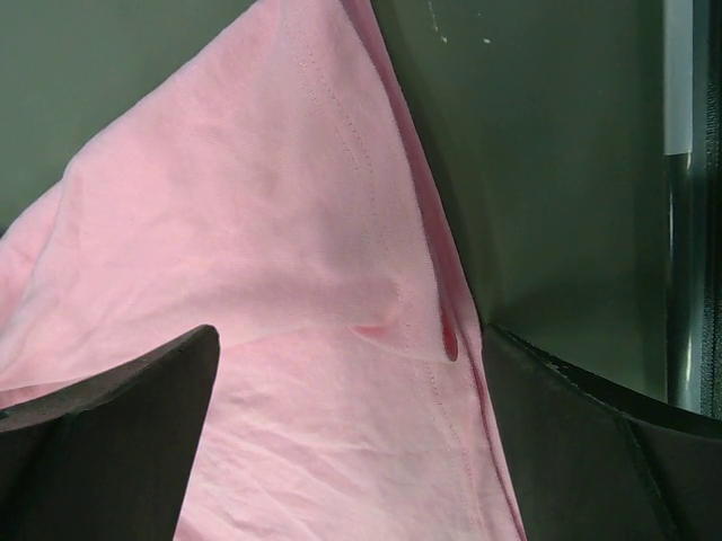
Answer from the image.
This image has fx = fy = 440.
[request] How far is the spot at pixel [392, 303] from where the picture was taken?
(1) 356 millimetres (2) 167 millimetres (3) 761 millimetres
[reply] 2
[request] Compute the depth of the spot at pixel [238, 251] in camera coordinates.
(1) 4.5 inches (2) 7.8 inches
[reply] 2
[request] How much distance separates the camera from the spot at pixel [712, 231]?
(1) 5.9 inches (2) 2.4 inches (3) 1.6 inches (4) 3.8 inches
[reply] 4
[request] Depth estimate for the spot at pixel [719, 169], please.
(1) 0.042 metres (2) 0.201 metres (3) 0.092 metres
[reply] 3
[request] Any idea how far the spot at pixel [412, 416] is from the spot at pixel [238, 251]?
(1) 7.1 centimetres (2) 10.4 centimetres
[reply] 2
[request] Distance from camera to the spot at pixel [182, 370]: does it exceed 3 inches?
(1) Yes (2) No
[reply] 1
